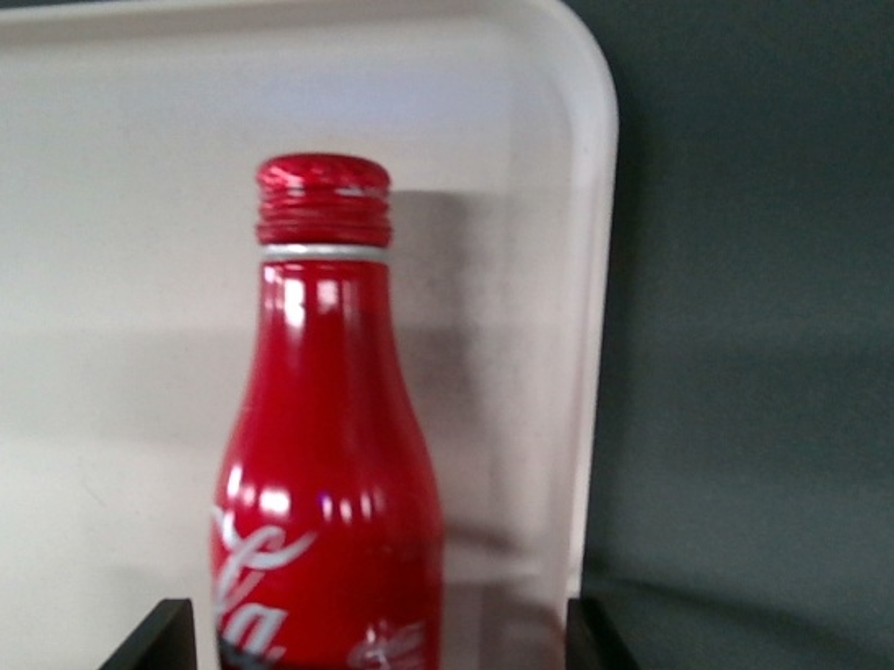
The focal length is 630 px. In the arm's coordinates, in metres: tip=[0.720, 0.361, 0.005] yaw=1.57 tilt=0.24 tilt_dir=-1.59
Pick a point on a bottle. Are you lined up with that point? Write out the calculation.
Bottle: pixel (325, 539)
Going straight down, the gripper lands at: (373, 610)
Offset right in the picture ≈ 0.000 m
Offset up in the picture ≈ 0.029 m
Picture right, in the arm's axes = (cos(yaw), sin(yaw)) = (cos(1.57), sin(1.57)) = (0.001, 1.000)
Picture up, in the arm's axes = (-sin(yaw), cos(yaw)) = (-1.000, 0.001)
Move = offset right × picture right + offset up × picture up = 0.000 × (0.001, 1.000) + 0.029 × (-1.000, 0.001) = (-0.029, 0.000) m
Goal = tip + move = (0.720, 0.361) + (-0.029, 0.000) = (0.691, 0.361) m
Length of the move = √((-0.029)² + 0.000²) = 0.029 m
Lined up (within 0.02 m)? 0.029 ≥ 0.02, so no
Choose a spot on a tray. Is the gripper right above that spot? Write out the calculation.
Tray: pixel (46, 246)
Going straight down, the gripper lands at: (373, 610)
Offset right in the picture ≈ -0.103 m
Offset up in the picture ≈ 0.094 m
Picture right, in the arm's axes = (cos(yaw), sin(yaw)) = (cos(1.57), sin(1.57)) = (0.001, 1.000)
Picture up, in the arm's axes = (-sin(yaw), cos(yaw)) = (-1.000, 0.001)
Move = offset right × picture right + offset up × picture up = -0.103 × (0.001, 1.000) + 0.094 × (-1.000, 0.001) = (-0.094, -0.103) m
Goal = tip + move = (0.720, 0.361) + (-0.094, -0.103) = (0.626, 0.258) m
Length of the move = √((-0.094)² + (-0.103)²) = 0.139 m
Lined up (within 0.02 m)? 0.139 ≥ 0.02, so no
